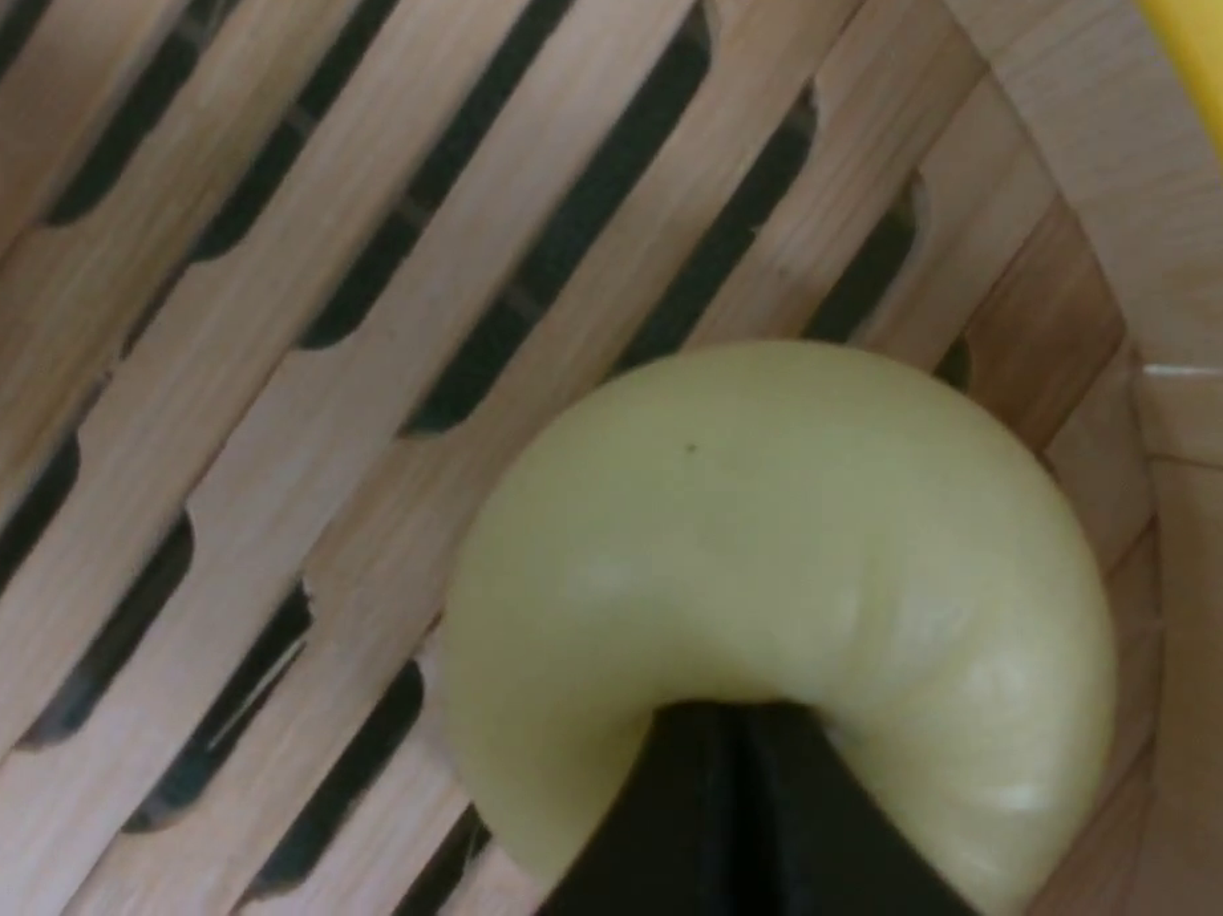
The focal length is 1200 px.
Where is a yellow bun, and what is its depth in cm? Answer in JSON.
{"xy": [773, 533], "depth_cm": 9.7}
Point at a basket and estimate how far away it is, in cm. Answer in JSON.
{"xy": [348, 197], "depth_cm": 12.2}
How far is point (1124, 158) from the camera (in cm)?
10.5
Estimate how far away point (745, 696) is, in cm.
9.8
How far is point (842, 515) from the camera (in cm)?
9.7
